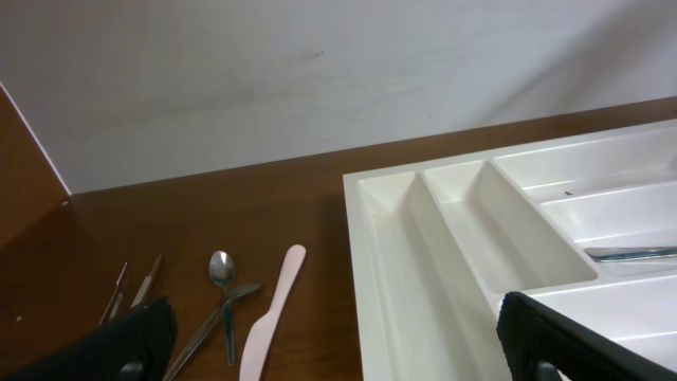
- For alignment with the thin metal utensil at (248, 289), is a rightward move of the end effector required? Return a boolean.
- False
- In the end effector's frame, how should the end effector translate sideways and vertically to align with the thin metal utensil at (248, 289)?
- Left: 93 mm and down: 172 mm
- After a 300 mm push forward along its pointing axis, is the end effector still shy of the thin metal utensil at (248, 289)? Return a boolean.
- False
